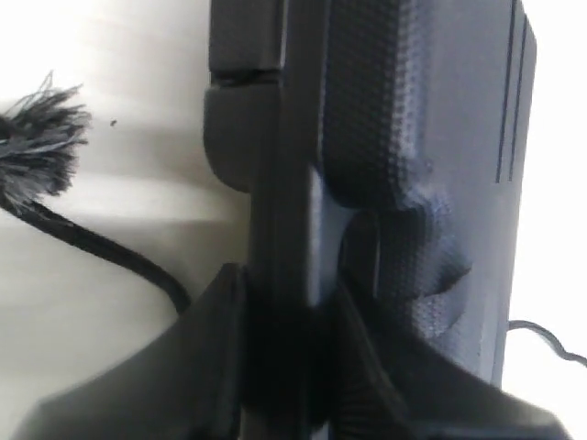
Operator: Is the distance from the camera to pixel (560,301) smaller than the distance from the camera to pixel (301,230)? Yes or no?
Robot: no
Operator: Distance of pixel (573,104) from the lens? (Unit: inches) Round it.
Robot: 16
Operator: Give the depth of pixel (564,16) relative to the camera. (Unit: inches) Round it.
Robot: 15
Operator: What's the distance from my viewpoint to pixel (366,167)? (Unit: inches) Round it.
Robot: 3
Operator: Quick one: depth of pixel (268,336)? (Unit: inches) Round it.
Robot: 4
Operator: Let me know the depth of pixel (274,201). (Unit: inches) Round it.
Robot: 4
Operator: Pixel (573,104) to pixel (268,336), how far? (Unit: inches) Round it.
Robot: 17
